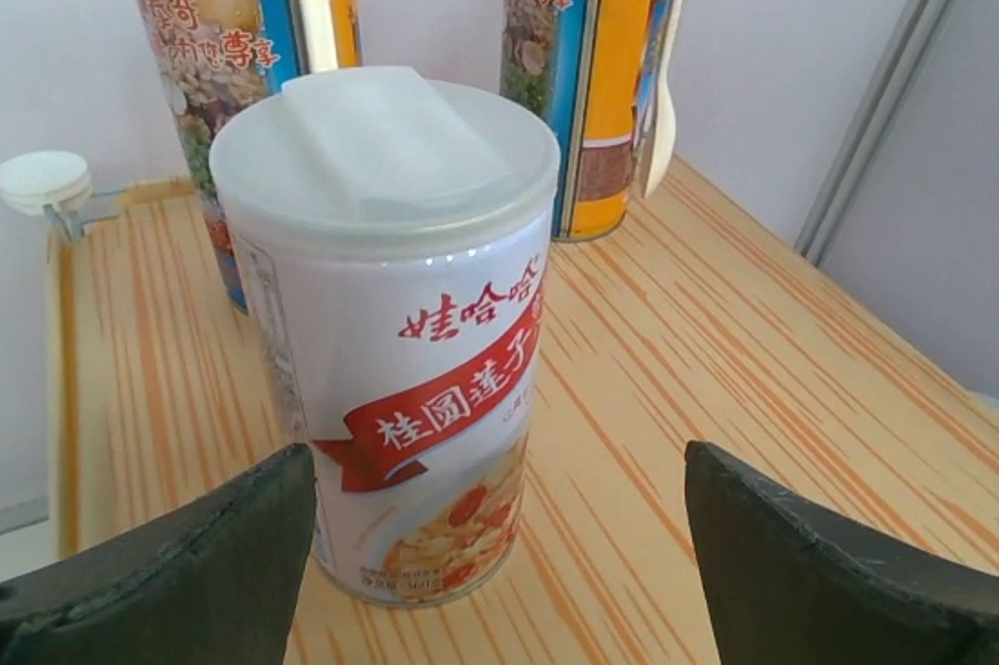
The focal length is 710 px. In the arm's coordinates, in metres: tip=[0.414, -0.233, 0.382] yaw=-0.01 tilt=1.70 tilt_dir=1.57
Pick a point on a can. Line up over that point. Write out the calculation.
Can: at (404, 337)
Spot straight below the gripper: (476, 612)
Error right in the picture ≈ -0.020 m
Error up in the picture ≈ 0.001 m
Picture right, in the arm's axes = (cos(yaw), sin(yaw)) = (cos(-0.01), sin(-0.01)) = (1.000, -0.010)
Picture up, in the arm's axes = (-sin(yaw), cos(yaw)) = (0.010, 1.000)
Move = error right · picture right + error up · picture up = -0.020 · (1.000, -0.010) + 0.001 · (0.010, 1.000) = (-0.020, 0.001) m
Target = tip + move = (0.414, -0.233) + (-0.020, 0.001) = (0.394, -0.232) m
Distance to move = √((-0.020)² + 0.001²) = 0.02002 m
Lined up before the move (within 0.02 m)? 0.02002 ≥ 0.02, so no
